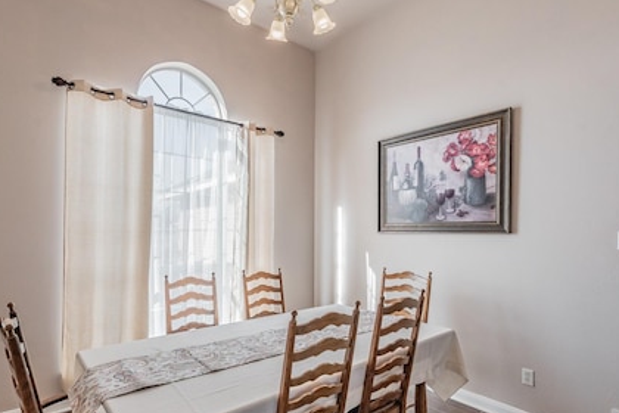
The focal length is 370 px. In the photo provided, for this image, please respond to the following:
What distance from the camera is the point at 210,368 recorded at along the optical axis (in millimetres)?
1543

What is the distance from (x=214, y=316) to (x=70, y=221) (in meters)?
1.20

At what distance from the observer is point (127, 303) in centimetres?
272

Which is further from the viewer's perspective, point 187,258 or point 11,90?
point 187,258

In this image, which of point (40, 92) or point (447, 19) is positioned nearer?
point (40, 92)

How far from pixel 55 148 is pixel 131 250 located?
0.87m

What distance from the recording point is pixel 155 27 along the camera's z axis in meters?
3.14

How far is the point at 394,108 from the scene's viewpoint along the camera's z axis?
3.53 metres

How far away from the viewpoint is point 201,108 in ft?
11.3

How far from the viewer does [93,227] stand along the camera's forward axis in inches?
102

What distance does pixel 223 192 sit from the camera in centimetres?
344

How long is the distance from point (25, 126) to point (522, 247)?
3.47 metres

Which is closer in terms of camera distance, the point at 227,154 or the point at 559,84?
the point at 559,84

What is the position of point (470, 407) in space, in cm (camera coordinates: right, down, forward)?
(120, 152, 276)

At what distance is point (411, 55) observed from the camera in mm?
3437

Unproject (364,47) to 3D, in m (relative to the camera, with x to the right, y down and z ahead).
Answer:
(0.51, -1.51, 3.84)

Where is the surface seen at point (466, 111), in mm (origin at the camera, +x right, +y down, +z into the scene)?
(1177, -704, 3022)

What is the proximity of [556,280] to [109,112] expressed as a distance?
330 centimetres

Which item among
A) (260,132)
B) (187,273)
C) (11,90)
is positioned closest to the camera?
(11,90)

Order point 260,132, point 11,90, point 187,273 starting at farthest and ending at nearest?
point 260,132 → point 187,273 → point 11,90

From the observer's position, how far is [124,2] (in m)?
2.99

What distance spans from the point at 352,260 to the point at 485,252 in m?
1.31

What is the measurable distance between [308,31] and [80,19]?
6.83 feet
